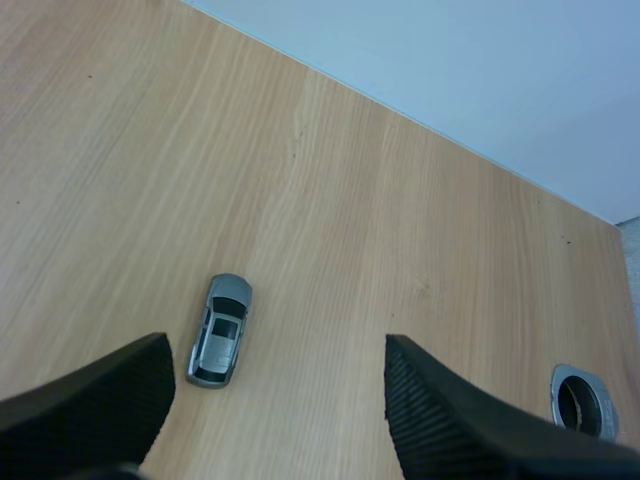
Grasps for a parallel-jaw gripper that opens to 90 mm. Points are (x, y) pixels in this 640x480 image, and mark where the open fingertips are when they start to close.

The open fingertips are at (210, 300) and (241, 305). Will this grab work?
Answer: No

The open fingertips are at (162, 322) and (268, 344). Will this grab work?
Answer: Yes

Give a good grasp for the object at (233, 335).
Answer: [[178, 320], [256, 338]]

